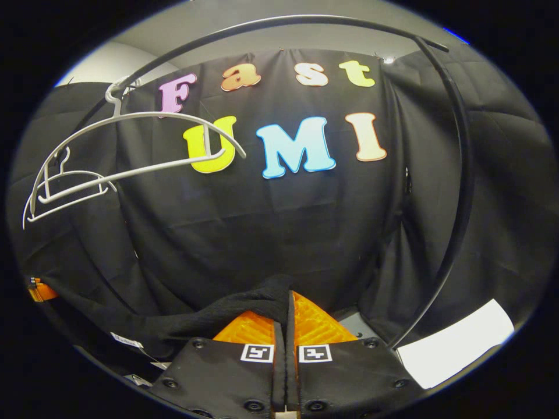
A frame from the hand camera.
1. How much more distant than the spot at pixel x=220, y=119 is the spot at pixel x=377, y=219 (centimeters)? Number only.
14.4
2. How much more distant than the spot at pixel x=423, y=272 is the spot at pixel x=205, y=286 (centimeters)? Number only.
31.7
3. 70 cm: is the spot at pixel x=297, y=213 farther than that from the camera? (yes/no)
yes
4. Depth to the spot at pixel x=255, y=192, please. Measure in centimeters. Number only.
101.0
5. The spot at pixel x=335, y=201 is how far from the camera (centimeters)? Number only.
101.7
